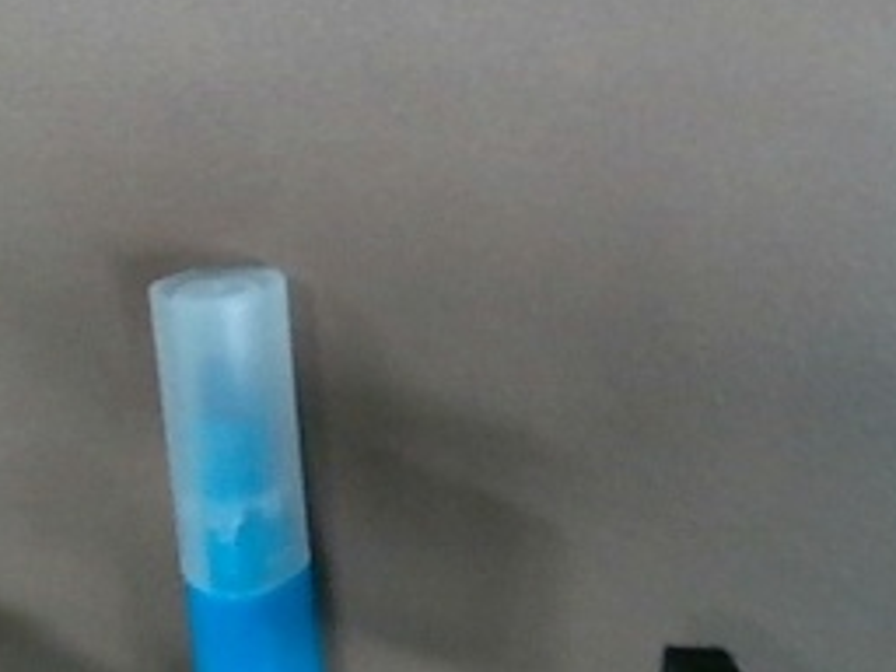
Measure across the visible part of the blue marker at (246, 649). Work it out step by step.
Physical size: about 1.5 cm
Opposite edges: (195, 654), (321, 642)
Size in pixels = sqrt((321 - 195)^2 + (654 - 642)^2) = 127 px
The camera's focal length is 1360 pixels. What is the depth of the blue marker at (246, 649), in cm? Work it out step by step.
Distance from the camera = focal length * physical size / size in pixels = 1360 * 1.5 / 127 = 16.1 cm
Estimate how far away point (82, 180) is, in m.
0.160
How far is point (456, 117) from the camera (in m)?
0.157
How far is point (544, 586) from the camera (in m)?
0.167
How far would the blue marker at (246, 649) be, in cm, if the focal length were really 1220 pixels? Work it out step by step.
Distance from the camera = focal length * physical size / size in pixels = 1220 * 1.5 / 127 = 14.4 cm
